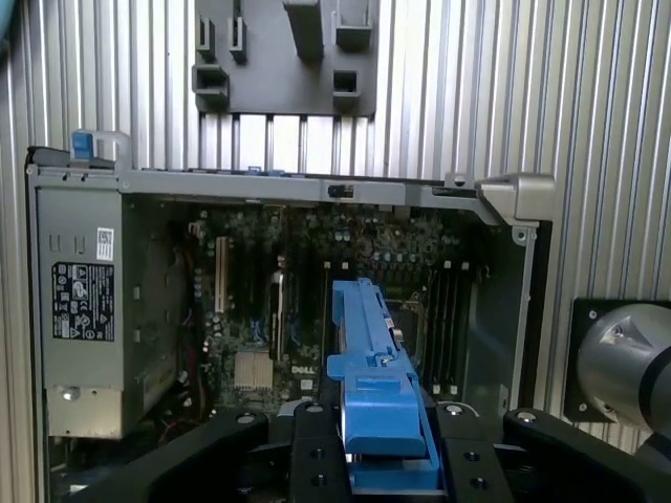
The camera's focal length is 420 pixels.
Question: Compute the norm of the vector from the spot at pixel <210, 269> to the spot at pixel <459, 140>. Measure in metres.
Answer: 0.326 metres

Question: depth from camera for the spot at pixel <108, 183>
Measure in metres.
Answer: 0.321 metres

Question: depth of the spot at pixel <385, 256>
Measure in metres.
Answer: 0.473 metres

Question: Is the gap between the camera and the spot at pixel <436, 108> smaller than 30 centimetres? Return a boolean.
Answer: false

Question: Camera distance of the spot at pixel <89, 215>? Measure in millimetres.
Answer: 327 millimetres

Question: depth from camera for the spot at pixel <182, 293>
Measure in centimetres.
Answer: 46.5 centimetres

